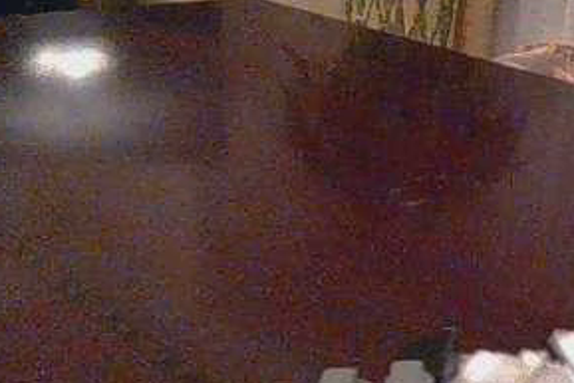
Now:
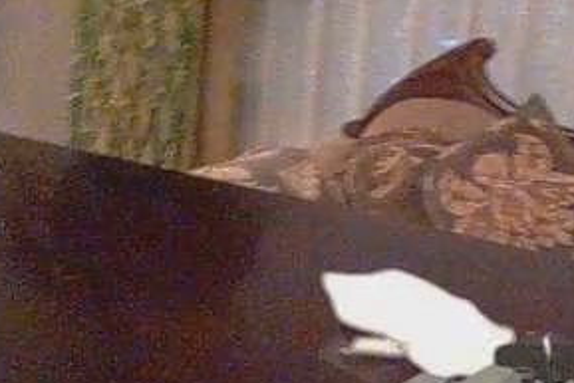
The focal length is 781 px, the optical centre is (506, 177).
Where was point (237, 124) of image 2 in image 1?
[499, 18]
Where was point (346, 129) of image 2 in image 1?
out of view
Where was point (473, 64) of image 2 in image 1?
out of view
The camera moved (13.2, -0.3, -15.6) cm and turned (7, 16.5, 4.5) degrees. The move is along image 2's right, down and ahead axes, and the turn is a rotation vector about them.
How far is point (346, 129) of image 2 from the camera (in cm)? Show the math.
In image 1: out of view, so can't triangulate
Estimated depth ≈ 209.6 cm
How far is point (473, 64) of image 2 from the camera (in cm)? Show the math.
In image 1: out of view, so can't triangulate
Estimated depth ≈ 196.8 cm
